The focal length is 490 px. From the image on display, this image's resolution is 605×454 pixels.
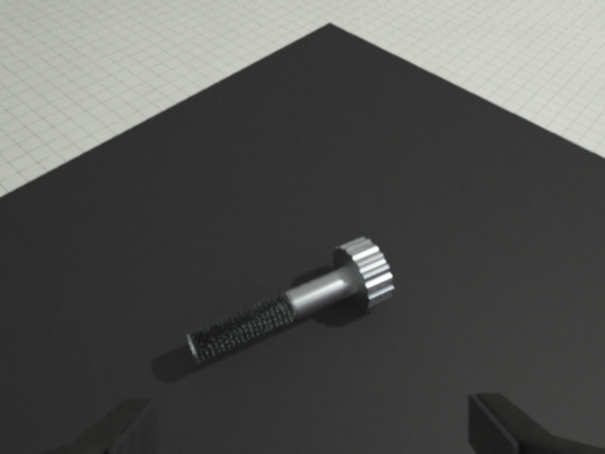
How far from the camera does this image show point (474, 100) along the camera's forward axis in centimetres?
40.4

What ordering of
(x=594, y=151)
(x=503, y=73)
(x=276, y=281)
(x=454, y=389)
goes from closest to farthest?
(x=454, y=389), (x=276, y=281), (x=594, y=151), (x=503, y=73)

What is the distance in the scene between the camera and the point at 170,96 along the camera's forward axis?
392 mm

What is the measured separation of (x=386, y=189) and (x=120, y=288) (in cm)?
18.0

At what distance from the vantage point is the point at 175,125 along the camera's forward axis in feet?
1.207

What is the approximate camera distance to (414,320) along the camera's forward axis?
0.883 ft

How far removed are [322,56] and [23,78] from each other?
0.808 feet

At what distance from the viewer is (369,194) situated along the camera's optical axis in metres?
0.330

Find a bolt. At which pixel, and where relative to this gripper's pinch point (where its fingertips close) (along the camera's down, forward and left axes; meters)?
(351,278), offset (-0.026, 0.122, -0.022)

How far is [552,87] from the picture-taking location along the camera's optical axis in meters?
0.423

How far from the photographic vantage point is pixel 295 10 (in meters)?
0.490

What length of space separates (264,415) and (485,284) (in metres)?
0.149

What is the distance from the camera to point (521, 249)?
0.304 m

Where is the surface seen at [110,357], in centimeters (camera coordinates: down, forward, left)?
(6.6, 25.1, 9.7)

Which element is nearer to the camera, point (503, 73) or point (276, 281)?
point (276, 281)

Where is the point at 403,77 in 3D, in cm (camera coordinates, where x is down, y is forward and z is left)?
(-13.0, 42.1, -8.9)

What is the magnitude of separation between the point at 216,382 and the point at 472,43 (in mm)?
396
